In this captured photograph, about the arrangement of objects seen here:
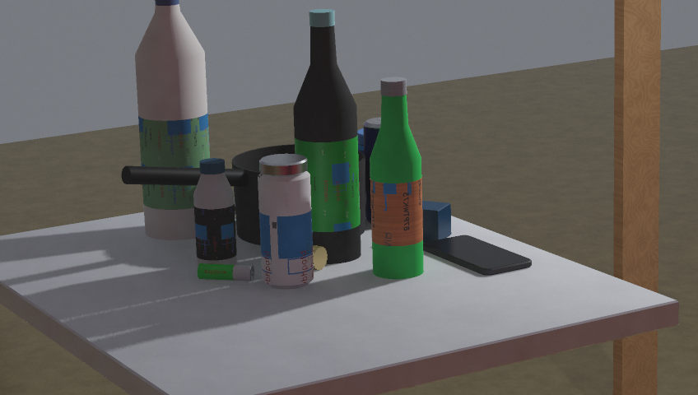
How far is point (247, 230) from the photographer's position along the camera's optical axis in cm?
237.9

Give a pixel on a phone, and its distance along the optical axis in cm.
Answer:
(476, 255), 226.4 cm

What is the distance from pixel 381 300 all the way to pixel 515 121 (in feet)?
16.333

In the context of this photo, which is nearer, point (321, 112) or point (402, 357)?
point (402, 357)

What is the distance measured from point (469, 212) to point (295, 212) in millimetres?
3652

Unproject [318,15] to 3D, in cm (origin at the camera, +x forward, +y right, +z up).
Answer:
(222.6, -3.5, 21.4)

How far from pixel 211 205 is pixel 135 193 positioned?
12.938 ft

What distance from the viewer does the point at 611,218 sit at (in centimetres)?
566.6

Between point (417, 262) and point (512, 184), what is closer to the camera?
point (417, 262)

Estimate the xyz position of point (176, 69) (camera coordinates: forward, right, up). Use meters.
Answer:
(2.351, -0.214, 0.159)

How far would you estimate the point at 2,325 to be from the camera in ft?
15.847

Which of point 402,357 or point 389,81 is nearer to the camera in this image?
point 402,357

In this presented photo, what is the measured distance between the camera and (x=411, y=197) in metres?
2.188

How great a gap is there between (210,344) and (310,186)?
327mm

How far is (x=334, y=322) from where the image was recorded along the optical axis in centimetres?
205.4

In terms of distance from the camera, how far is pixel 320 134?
2.238 m

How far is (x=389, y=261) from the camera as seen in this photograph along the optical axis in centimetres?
220.3

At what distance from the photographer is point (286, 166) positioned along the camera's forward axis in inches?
84.36
